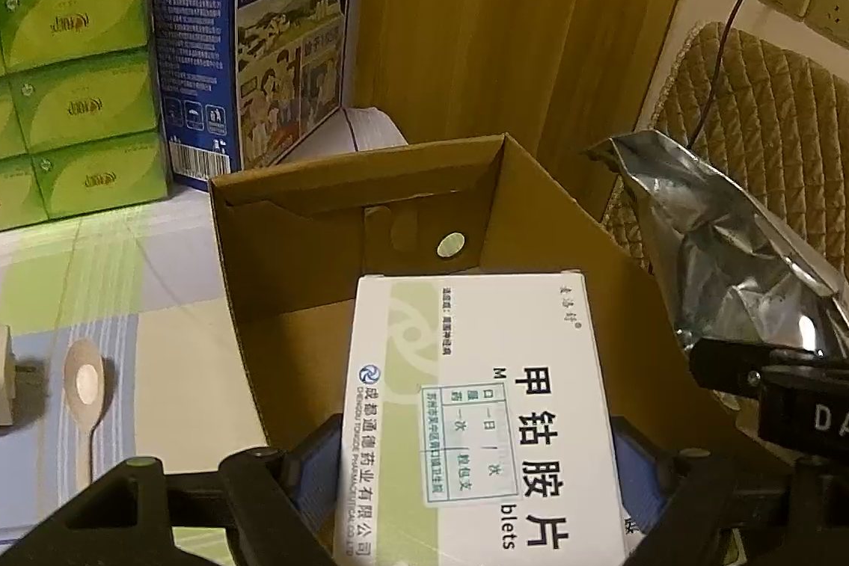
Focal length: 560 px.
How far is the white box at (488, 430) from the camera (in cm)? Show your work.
Physical span ≈ 6.8 cm
Endpoints: (344, 427), (611, 434)
Apparent span = √((611 − 344)² + (434 − 427)²) = 267 px
Distance from the camera = focal length × physical span / apparent span = 560 × 6.8 / 267 = 14.3 cm
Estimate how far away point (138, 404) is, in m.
0.326
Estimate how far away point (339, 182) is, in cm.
34.8
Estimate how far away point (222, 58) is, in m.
0.396
